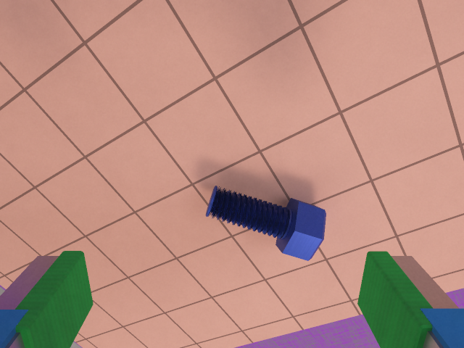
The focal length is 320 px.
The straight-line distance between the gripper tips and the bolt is 7.7 centimetres.
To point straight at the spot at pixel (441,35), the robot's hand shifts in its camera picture up.
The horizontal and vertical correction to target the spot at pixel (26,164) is 12.9 centimetres to the left and 0.7 centimetres up.
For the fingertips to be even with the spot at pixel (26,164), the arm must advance 10.5 centimetres.
